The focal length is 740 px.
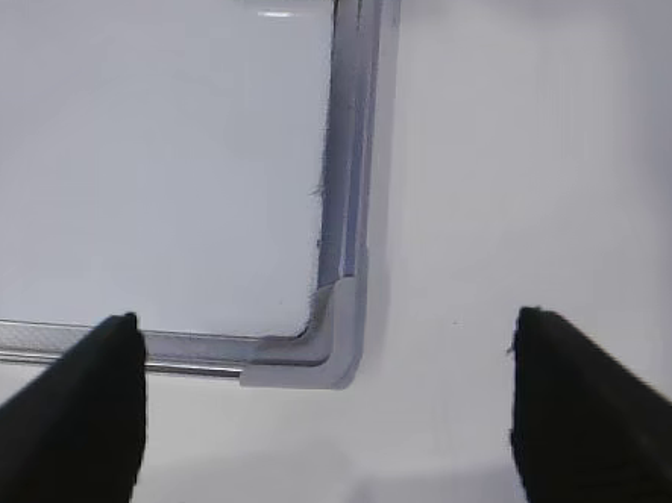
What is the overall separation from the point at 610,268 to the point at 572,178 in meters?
0.04

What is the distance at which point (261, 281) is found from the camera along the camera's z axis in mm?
328

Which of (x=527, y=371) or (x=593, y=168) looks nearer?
(x=527, y=371)

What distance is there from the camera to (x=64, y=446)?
0.296 feet

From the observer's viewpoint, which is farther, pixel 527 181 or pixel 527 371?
pixel 527 181

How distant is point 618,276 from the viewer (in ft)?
1.06

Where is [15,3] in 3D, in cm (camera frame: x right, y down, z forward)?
(-15.0, -11.6, 34.4)

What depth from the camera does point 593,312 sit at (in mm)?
323

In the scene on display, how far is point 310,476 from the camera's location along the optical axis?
32.4cm

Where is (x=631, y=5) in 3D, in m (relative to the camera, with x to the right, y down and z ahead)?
(0.133, -0.111, 0.332)

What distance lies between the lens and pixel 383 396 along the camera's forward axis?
12.78 inches

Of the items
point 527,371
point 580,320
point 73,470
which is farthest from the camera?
point 580,320

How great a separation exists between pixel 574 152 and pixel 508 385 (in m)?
0.11

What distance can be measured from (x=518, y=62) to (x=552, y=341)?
25.3 cm

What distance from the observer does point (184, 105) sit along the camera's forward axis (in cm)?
33.6

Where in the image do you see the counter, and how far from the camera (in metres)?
[572,96], 0.330 metres

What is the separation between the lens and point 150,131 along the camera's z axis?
33.6cm

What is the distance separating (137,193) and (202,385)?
9.0 centimetres
